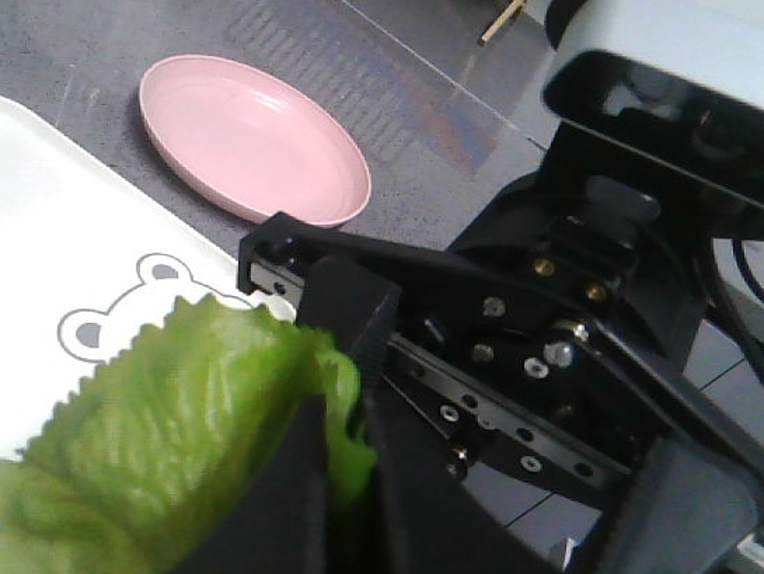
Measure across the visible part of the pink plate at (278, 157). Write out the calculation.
Actual span ≈ 19.2 cm
Edges: (141, 88), (366, 201)
Span in the image = √((366 - 141)² + (201 - 88)²) = 252 px
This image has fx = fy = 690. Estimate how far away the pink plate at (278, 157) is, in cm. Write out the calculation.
Depth = focal length × actual span / span in the image = 690 × 19.2 / 252 = 52.6 cm
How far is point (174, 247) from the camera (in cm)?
44.9
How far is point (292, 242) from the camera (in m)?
0.19
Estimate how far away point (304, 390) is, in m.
0.12
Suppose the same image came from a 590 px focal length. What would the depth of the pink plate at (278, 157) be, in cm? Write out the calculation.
Depth = focal length × actual span / span in the image = 590 × 19.2 / 252 = 45.0 cm
